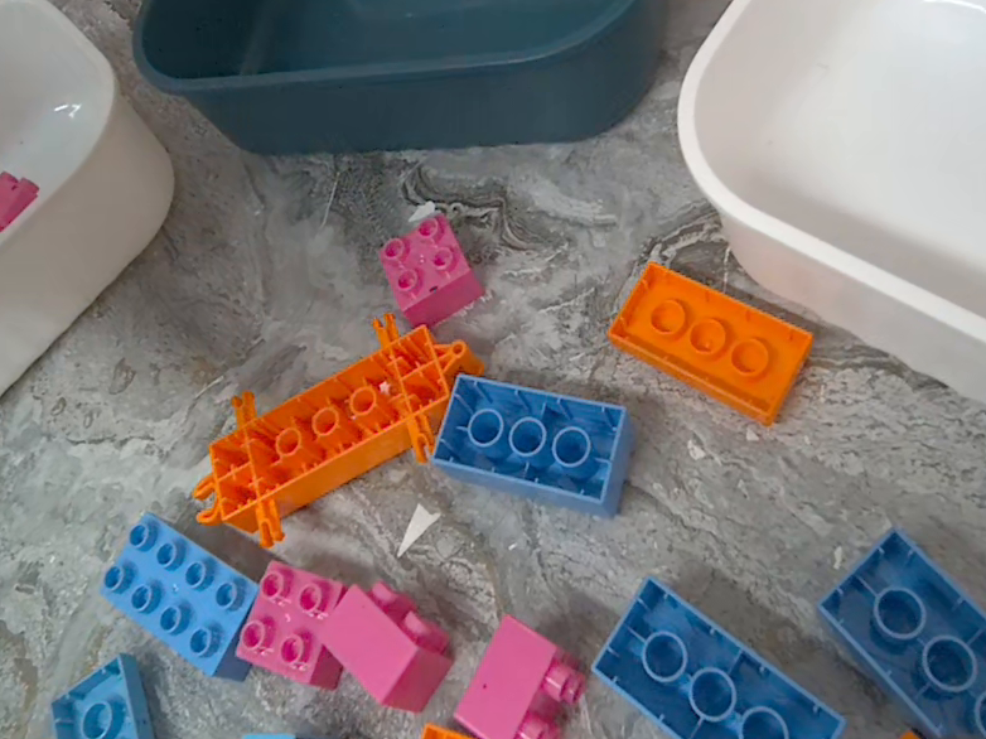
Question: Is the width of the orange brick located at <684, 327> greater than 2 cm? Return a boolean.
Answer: True

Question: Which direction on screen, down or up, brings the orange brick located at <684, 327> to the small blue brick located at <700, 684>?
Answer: Down.

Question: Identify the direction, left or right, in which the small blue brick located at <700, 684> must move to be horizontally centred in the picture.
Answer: Left.

